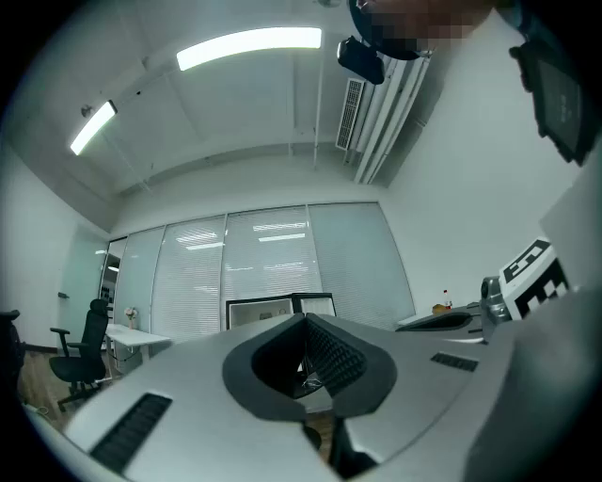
How far away from the viewer does the surface at (393, 184) sit? Measure in m.
1.94 metres.
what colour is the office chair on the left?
black
How far away does the blinds at (269, 249) sit from the point where this was shot? Measure in m.
1.62 metres.
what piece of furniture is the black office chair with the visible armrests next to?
a white desk
Depth to the point at (259, 311), please. Measure in m.
0.94 metres.
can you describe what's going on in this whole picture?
it's a wide fisheye view of an office-like room, with a grey and black gripper filling the foreground. behind it there are glass panels with blinds, a desk and office seating on the left, and bright lights on the ceiling. part of a person's blurred-out head shows at the top right.
